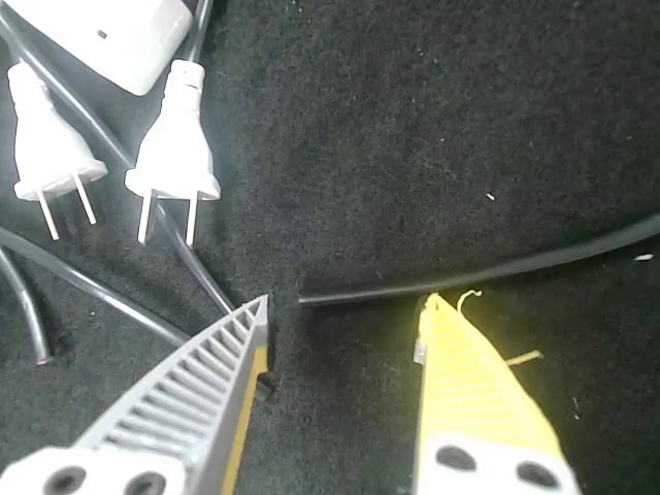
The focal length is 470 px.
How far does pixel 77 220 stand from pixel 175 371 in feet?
0.257

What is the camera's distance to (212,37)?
0.139 metres

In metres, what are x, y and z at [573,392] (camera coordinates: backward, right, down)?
(-0.118, 0.064, 0.038)

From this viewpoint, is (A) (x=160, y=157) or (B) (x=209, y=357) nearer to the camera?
(B) (x=209, y=357)

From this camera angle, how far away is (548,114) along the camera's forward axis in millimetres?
122

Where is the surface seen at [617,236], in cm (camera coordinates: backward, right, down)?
(-11.8, 7.5, -0.1)

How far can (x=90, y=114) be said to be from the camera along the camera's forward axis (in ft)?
0.455

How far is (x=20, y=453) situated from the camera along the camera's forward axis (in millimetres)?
152

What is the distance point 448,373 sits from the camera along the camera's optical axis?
0.096m

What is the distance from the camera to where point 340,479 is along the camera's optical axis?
130 mm

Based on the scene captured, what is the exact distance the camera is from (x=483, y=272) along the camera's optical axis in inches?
4.84

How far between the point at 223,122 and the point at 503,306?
93 mm

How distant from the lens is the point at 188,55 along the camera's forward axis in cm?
13.2

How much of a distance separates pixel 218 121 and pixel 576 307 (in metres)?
0.109

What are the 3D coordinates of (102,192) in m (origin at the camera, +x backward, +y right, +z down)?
(-0.144, -0.066, -0.015)

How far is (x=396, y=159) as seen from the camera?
128mm

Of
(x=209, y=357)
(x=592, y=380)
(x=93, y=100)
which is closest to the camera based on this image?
(x=209, y=357)

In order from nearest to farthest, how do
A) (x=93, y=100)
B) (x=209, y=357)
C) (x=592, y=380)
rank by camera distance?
1. (x=209, y=357)
2. (x=592, y=380)
3. (x=93, y=100)

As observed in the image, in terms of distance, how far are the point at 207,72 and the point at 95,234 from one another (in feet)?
0.197

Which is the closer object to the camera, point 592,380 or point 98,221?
point 592,380

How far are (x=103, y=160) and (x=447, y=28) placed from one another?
10.6 centimetres

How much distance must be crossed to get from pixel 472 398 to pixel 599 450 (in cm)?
5.4

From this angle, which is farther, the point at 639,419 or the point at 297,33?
the point at 297,33
